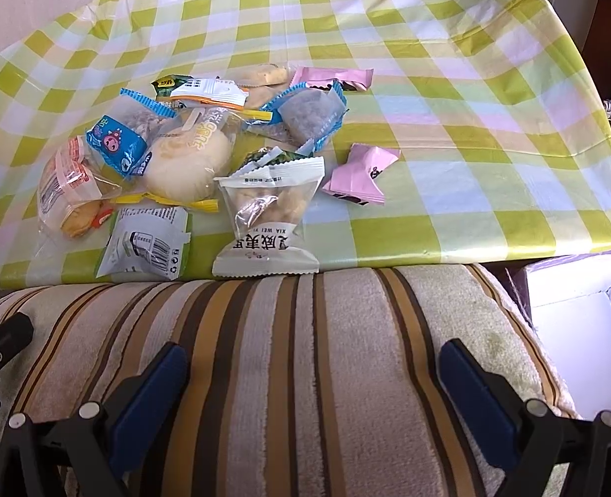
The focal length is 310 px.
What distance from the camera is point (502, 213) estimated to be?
197 millimetres

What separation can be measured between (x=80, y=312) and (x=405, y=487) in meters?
0.17

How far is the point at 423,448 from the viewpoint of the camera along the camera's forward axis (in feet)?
0.24

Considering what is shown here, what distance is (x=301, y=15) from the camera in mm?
422

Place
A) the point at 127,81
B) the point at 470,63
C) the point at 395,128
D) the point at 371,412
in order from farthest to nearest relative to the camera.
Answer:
the point at 127,81 > the point at 470,63 > the point at 395,128 > the point at 371,412

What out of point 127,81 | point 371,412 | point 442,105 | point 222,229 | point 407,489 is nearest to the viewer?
point 407,489

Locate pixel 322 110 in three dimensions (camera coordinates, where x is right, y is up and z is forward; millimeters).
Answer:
(12, 102, 211)

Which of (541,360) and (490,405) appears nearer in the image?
(490,405)

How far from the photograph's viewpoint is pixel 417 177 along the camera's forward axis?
0.716 feet

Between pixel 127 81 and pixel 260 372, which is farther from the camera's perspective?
pixel 127 81

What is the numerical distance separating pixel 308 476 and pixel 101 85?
0.57 meters

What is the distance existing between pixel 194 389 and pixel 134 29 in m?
0.65

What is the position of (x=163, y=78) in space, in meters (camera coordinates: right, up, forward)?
(-0.146, 0.174, 0.253)

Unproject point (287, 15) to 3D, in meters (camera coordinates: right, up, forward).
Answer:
(-0.035, 0.412, 0.424)

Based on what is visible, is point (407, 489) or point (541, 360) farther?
point (541, 360)

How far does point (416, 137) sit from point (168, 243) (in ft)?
0.71

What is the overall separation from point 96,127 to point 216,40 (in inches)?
12.29

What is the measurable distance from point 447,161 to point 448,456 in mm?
223

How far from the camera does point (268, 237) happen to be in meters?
0.17

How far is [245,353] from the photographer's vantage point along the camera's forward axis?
108 millimetres

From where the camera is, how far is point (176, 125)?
208mm

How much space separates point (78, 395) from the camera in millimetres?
87

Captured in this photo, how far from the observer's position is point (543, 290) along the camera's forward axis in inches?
7.45
